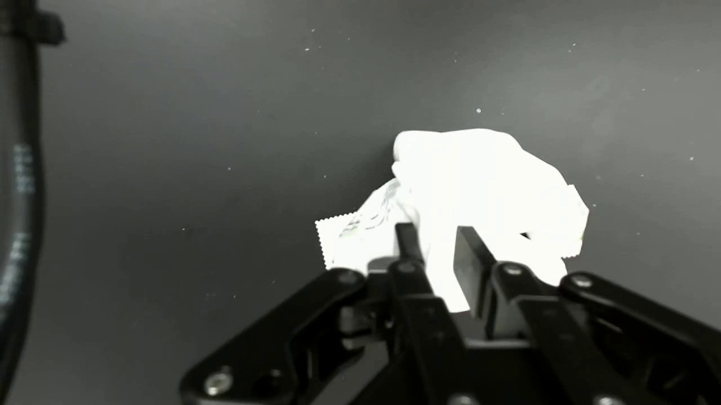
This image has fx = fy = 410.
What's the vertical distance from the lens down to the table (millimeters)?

The camera is 278 millimetres above the table.

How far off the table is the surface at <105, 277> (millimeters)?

The surface at <105, 277> is 0 millimetres above the table.

